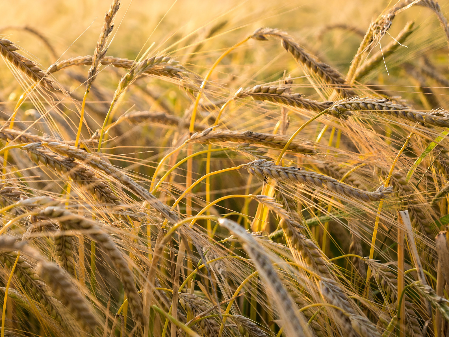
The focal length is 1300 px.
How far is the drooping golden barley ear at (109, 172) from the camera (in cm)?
92.9
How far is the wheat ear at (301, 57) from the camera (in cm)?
103.9
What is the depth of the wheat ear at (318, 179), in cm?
92.7
